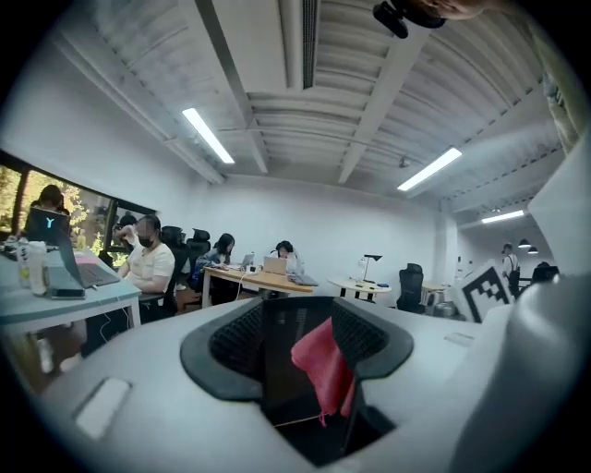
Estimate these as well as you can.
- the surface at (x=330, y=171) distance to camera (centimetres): 284
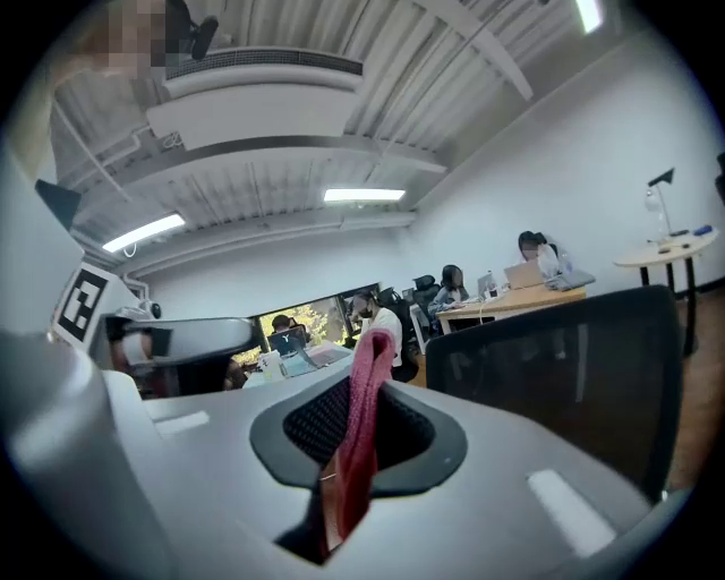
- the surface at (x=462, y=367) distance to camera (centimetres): 29
